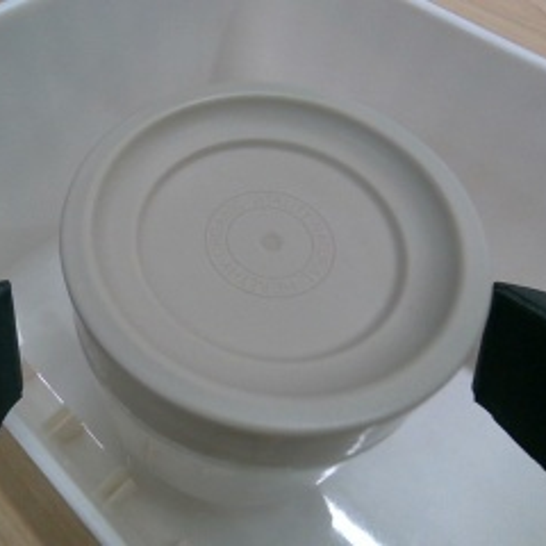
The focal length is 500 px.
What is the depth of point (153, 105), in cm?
10.7
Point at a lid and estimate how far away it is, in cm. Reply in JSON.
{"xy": [274, 255], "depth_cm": 9.6}
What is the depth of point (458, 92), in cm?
14.1
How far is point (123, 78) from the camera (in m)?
0.167
